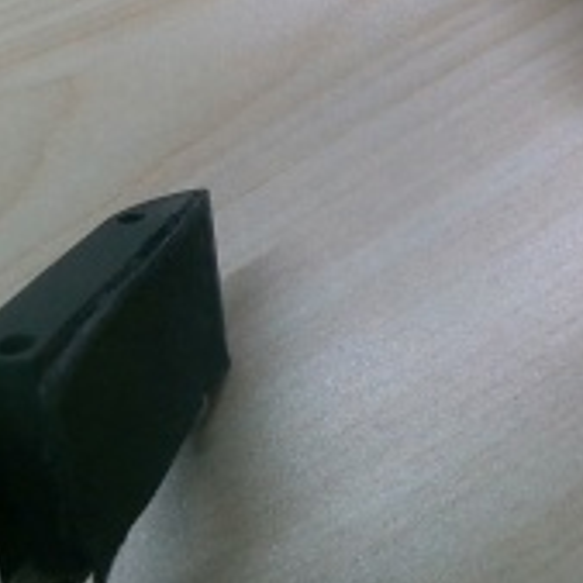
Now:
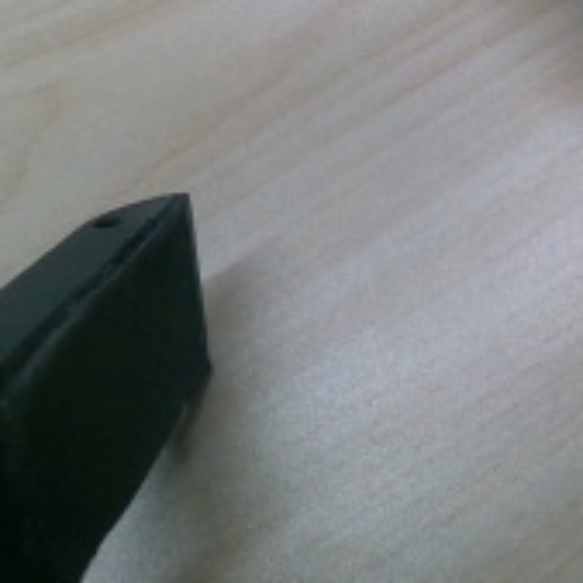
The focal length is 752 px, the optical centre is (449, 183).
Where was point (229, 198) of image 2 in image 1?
[240, 189]
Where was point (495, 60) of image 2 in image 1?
[503, 59]
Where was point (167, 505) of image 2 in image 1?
[175, 487]
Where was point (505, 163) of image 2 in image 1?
[512, 160]
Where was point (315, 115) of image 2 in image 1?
[326, 110]
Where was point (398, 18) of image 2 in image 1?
[409, 17]
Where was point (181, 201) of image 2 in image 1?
[200, 198]
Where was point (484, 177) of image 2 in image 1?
[491, 173]
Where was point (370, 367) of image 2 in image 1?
[376, 356]
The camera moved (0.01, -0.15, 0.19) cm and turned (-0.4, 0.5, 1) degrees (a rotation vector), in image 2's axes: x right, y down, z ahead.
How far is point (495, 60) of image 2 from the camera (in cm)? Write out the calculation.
In image 1: (503, 59)
Lens distortion: small
Corrected for the turn = (503, 59) rotated by (0.4, -0.5, -1) degrees = (494, 53)
Disparity in y = 53 − 60 = -7 px, too small to triangulate
Depth by eye ≈ 12.8 cm
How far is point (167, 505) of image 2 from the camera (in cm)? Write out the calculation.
In image 1: (175, 487)
Lens distortion: small
Corrected for the turn = (175, 487) rotated by (0.4, -0.5, -1) degrees = (174, 487)
Disparity in y = 487 − 505 = -18 px
Pixels from centre = 487 − 183 = 304 px
Depth = (focal length × move down − pixels from centre × move ahead) ÷ disparity = (752 × (-0.15) − 304 × 0.19) ÷ (-18) = (-112.8 − 57.76) ÷ (-18) = -170.56 ÷ (-18) = 9.5 cm
